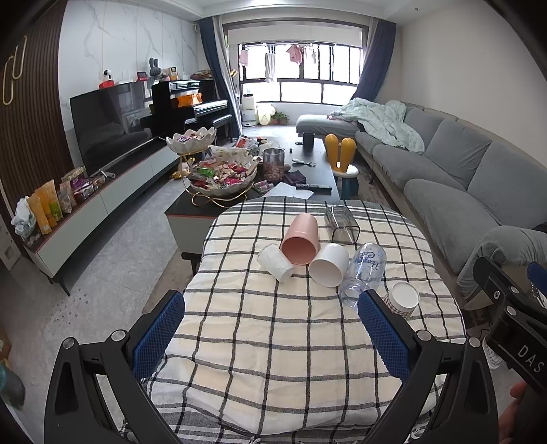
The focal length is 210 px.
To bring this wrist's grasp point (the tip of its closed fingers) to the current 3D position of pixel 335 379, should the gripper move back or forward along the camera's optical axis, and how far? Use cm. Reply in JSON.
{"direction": "forward", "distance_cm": 11.4}

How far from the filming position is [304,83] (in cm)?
370.4

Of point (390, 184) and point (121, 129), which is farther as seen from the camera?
point (121, 129)

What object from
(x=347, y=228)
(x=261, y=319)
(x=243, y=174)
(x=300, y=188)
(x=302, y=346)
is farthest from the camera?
(x=300, y=188)

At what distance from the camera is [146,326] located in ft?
0.228

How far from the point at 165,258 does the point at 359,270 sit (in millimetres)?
1124

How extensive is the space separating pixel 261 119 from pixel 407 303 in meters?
4.777

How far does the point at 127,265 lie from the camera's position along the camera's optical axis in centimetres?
108.0

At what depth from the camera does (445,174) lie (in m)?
1.160

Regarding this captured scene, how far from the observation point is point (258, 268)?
0.429m

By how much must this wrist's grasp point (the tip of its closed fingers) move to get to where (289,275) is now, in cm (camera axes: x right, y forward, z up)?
(3.5, 26.8, -5.0)

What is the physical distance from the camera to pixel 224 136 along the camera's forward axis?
3.065m

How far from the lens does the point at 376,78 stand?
2.291m

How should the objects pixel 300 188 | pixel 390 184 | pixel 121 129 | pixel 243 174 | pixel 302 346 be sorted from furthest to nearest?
1. pixel 121 129
2. pixel 390 184
3. pixel 300 188
4. pixel 243 174
5. pixel 302 346

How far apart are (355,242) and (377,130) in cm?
193.4

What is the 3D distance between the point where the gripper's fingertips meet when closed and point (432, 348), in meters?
0.100

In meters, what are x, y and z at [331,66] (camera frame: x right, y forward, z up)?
(1.278, 3.311, 3.527)

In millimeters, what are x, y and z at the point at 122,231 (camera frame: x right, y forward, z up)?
(-1160, 1343, 3)

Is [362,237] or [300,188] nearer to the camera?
[362,237]

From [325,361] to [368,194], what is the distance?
166.6 centimetres

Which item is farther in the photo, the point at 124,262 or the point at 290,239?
the point at 124,262

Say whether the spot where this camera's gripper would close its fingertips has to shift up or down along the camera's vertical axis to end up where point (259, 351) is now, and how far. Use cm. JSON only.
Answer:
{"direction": "down", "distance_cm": 15.2}

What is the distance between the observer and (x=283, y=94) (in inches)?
154.82

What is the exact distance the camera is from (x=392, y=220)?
545mm

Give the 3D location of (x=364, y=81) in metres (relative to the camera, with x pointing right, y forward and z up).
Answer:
(1.441, 2.370, 2.316)

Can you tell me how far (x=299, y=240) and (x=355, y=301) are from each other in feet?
0.520

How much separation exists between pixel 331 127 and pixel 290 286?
7.812 feet
